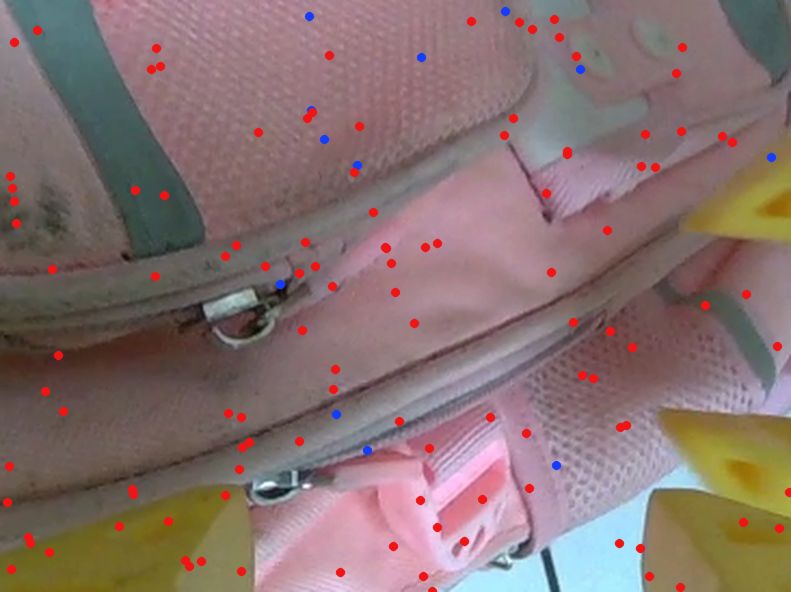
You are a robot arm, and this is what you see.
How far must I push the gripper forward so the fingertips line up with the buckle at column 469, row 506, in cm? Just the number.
6
